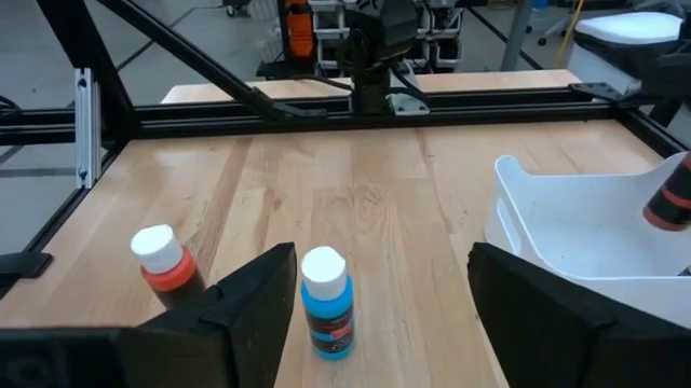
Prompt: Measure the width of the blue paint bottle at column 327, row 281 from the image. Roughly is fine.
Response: Around 0.03 meters across.

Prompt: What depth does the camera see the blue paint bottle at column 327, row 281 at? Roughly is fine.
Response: The depth is 0.20 meters.

